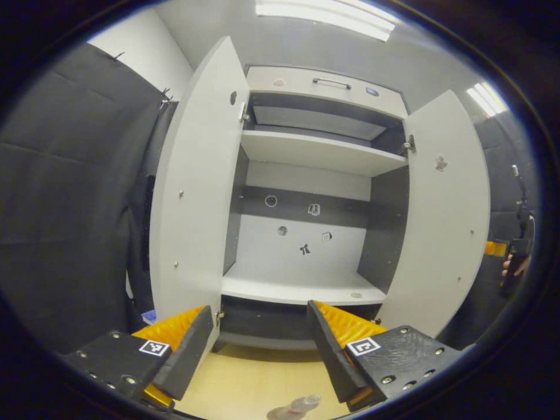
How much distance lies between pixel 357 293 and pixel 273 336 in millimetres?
308

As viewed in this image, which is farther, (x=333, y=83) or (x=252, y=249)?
(x=252, y=249)

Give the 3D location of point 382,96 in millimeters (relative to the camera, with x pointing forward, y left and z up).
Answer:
(432, -354, 416)

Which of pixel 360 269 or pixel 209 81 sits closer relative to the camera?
pixel 209 81

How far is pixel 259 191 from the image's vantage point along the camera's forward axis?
2.329 feet

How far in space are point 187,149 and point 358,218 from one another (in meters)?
0.683

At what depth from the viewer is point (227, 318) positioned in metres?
0.542

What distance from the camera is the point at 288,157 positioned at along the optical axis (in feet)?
2.043

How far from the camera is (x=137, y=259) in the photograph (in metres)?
0.754

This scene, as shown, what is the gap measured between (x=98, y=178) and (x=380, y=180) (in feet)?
4.016

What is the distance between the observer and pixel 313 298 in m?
0.451

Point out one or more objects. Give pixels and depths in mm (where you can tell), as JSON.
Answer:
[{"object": "handle", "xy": [331, 82], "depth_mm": 434}, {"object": "clear bottle", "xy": [297, 404]}, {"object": "cabinet", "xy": [307, 151], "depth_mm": 544}]

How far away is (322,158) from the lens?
59.0 cm

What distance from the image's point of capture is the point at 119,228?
685mm

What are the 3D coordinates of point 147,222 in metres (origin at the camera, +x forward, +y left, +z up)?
(0.799, 0.693, -0.074)

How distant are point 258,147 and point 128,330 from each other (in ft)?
4.183

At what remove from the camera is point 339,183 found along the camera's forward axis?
71.2cm

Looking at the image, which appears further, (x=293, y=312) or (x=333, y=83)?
(x=293, y=312)
